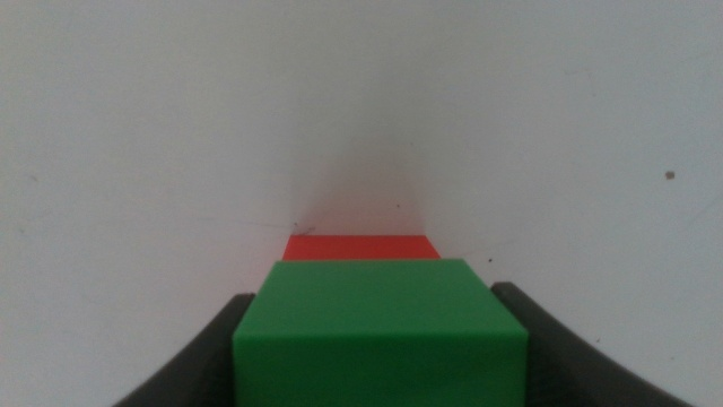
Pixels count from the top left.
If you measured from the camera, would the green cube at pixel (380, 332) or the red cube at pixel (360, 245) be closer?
Looks like the green cube.
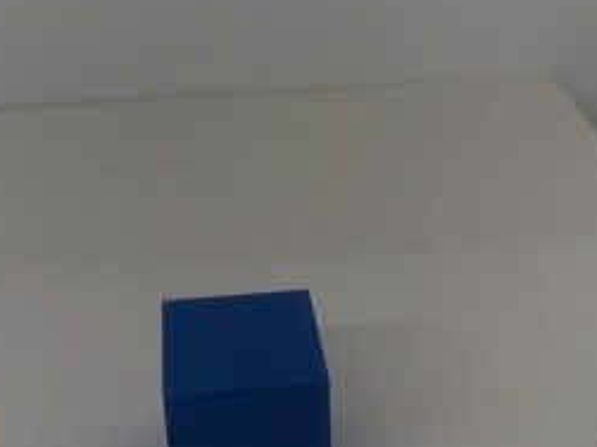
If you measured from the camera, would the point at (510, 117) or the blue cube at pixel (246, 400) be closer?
Looks like the blue cube at pixel (246, 400).
